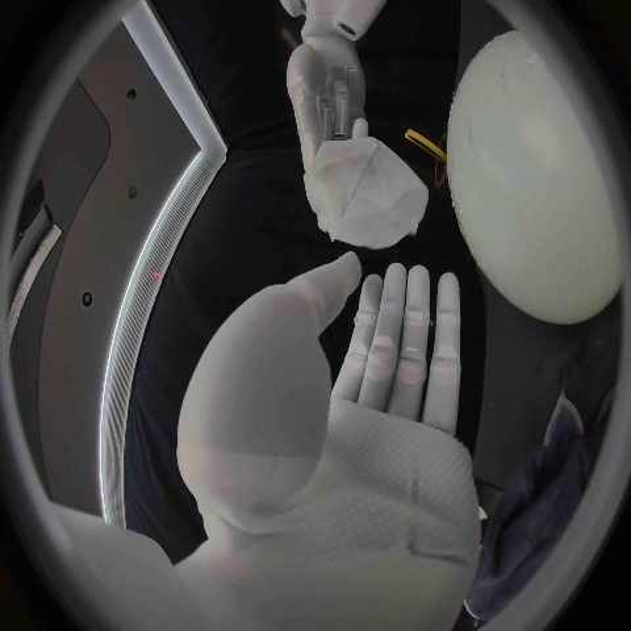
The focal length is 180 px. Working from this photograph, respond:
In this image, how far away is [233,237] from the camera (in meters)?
0.814

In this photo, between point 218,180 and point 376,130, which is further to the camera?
point 218,180

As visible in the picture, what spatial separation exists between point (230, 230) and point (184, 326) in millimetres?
469

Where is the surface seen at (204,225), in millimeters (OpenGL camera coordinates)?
(-700, 450, -923)

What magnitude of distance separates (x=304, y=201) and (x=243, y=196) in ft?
1.304

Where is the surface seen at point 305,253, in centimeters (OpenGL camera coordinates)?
(-4.6, 19.6, -67.7)

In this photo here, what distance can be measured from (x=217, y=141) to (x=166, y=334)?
3.704 ft

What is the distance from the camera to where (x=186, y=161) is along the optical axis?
2.745 feet

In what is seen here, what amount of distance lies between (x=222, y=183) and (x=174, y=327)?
0.811 m

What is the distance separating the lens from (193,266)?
85.9 cm

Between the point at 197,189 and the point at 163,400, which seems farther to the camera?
the point at 197,189

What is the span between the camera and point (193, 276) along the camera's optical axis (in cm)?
83.6

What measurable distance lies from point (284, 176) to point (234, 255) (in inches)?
16.65

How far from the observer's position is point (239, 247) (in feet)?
2.566

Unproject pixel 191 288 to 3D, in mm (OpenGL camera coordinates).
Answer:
(-684, 119, -823)

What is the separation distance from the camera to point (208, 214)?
93.8 cm

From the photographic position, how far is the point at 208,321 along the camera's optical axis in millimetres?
734

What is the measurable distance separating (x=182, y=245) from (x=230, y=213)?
43.3cm

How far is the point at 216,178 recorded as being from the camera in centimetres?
103.6

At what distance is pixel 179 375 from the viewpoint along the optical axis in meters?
0.719

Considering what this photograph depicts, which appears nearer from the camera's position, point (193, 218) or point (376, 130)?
point (376, 130)
